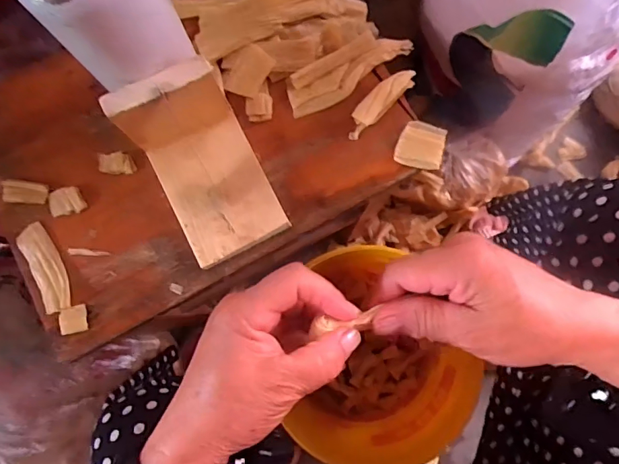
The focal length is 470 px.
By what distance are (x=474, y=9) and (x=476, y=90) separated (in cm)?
16.9

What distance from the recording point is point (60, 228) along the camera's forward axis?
15.30 inches

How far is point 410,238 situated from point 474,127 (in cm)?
20.3

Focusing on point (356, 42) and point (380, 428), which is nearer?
point (356, 42)

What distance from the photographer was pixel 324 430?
0.654 meters

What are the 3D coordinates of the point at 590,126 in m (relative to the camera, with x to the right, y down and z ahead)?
(0.491, -0.185, 0.827)

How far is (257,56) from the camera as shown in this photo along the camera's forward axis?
0.390 m

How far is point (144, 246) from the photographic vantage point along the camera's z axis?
0.383 meters

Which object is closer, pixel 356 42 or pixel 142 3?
pixel 142 3

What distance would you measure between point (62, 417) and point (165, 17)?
0.411 metres

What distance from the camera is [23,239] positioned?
38.4 cm

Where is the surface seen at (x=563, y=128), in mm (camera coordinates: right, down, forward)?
(436, -178, 811)

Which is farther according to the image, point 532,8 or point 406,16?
point 406,16

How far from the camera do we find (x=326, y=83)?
39.3cm

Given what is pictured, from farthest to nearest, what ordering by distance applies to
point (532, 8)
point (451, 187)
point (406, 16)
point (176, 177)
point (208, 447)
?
point (406, 16)
point (451, 187)
point (532, 8)
point (176, 177)
point (208, 447)

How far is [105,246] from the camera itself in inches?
15.19

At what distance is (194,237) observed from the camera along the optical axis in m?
0.366

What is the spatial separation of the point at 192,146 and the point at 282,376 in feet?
0.699

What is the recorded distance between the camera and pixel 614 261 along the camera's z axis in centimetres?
33.8

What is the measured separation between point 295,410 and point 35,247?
16.99 inches

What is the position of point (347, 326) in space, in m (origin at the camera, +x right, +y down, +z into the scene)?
(0.022, 0.054, 0.269)

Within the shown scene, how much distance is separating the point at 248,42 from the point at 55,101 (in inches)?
7.18

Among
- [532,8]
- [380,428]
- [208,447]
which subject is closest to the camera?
[208,447]
